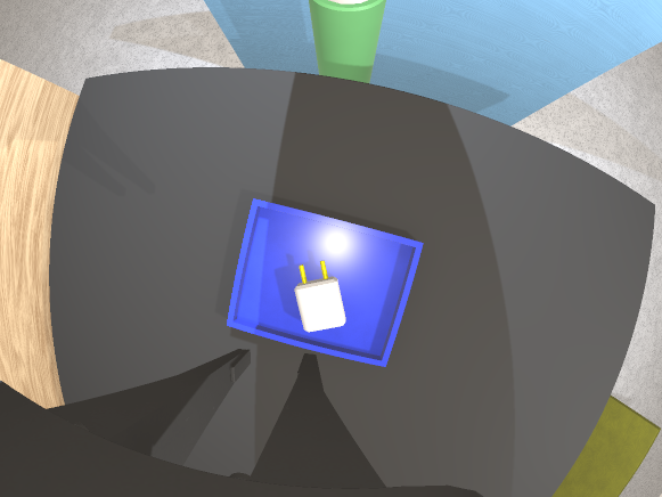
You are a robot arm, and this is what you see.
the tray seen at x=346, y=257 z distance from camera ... 11 inches.
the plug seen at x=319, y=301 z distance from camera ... 10 inches.
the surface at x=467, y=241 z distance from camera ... 11 inches.
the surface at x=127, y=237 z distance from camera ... 11 inches.
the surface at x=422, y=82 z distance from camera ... 28 inches.
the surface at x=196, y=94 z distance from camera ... 11 inches.
